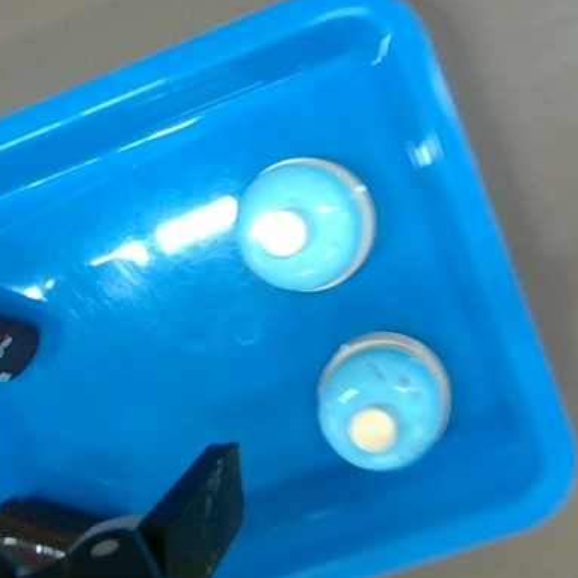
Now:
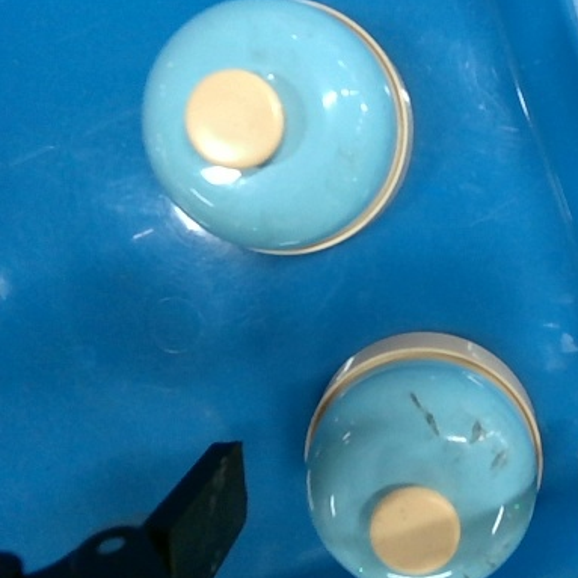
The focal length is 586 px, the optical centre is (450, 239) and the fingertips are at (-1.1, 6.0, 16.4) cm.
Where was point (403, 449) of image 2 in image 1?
[367, 391]
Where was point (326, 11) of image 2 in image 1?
[327, 169]
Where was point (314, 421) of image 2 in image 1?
[322, 377]
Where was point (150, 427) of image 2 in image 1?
[232, 385]
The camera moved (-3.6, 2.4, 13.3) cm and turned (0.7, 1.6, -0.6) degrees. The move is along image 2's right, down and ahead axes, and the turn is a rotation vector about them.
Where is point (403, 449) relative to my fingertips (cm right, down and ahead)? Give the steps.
Match in image 1: (367, 391)
Lens distortion: small
Without the rotation = (367, 391) rotated by (-0.7, -1.6, 0.6) degrees = (348, 398)
Shift in x = 348 − 403 = -55 px
Pixels from centre = 348 − 450 = -102 px
Depth = (focal length × move right − pixels from centre × move ahead) / shift = (586 × (-3.6) − (-102) × 13.3) / (-55) = (-2109.6 − (-1356.6)) / (-55) = -753 / (-55) = 13.7 cm
Right of the camera = (x − centre x) × depth / focal length = (403 − 450) × 13.7 / 586 = -1.1 cm
Down from the camera = (y − centre y) × depth / focal length = (449 − 239) × 13.7 / 586 = 4.9 cm
From the fingertips = (right, down, depth) − fingertips = (-1.1, 4.9, 13.7) − (-1.1, 6.0, 16.4) = (0.0, -1.1, -2.7) cm
If I closed now, would that point be between the fingertips? maybe
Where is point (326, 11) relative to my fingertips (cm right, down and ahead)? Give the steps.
Match in image 1: (327, 169)
Lens distortion: small
Without the rotation = (327, 169) rotated by (-0.7, -1.6, 0.6) degrees = (311, 174)
Shift in y = 174 − 11 = 163 px
Pixels from centre = 174 − 239 = -65 px
Depth = (focal length × move down − pixels from centre × move ahead) / shift = (586 × 2.4 − (-65) × 13.3) / 163 = (1406.4 − (-864.5)) / 163 = 2270.9 / 163 = 13.9 cm
Right of the camera = (x − centre x) × depth / focal length = (326 − 450) × 13.9 / 586 = -2.9 cm
Down from the camera = (y − centre y) × depth / focal length = (11 − 239) × 13.9 / 586 = -5.4 cm
From the fingertips = (right, down, depth) − fingertips = (-2.9, -5.4, 13.9) − (-1.1, 6.0, 16.4) = (-1.8, -11.4, -2.5) cm
If I closed now, would that point be between the fingertips? no
